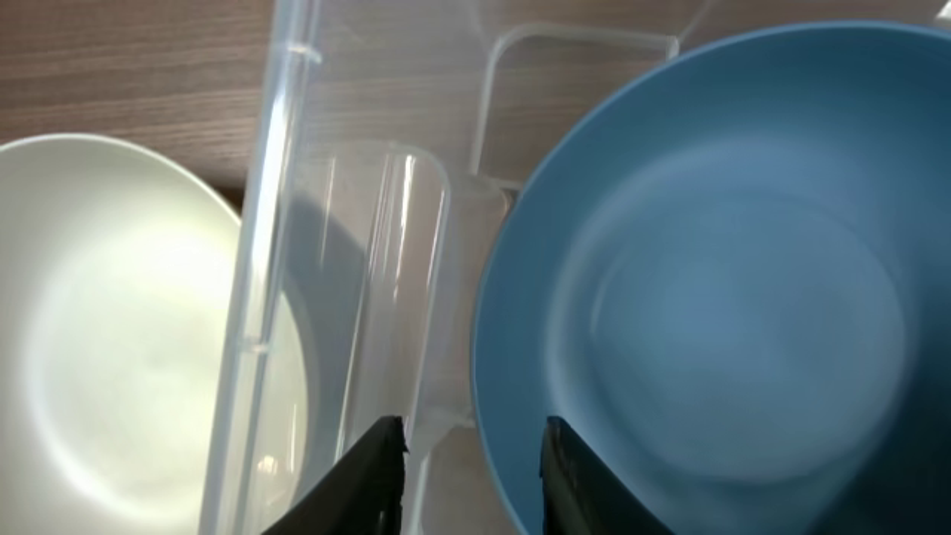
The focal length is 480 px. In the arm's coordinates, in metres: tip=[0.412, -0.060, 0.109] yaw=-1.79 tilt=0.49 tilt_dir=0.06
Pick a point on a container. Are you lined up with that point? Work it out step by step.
Container: pixel (427, 91)
Spot straight below the gripper: (512, 348)
Offset right in the image ≈ -0.040 m
Offset up in the image ≈ 0.115 m
Image right, in the arm's axes = (cos(yaw), sin(yaw)) = (cos(-1.79), sin(-1.79)) = (-0.217, -0.976)
Image up, in the arm's axes = (-sin(yaw), cos(yaw)) = (0.976, -0.217)
Move = offset right × image right + offset up × image up = -0.040 × (-0.217, -0.976) + 0.115 × (0.976, -0.217) = (0.121, 0.014) m
Goal = tip + move = (0.412, -0.060) + (0.121, 0.014) = (0.533, -0.046) m
Distance to move = √(0.121² + 0.014²) = 0.122 m
Lined up (within 0.02 m)? 0.122 ≥ 0.02, so no
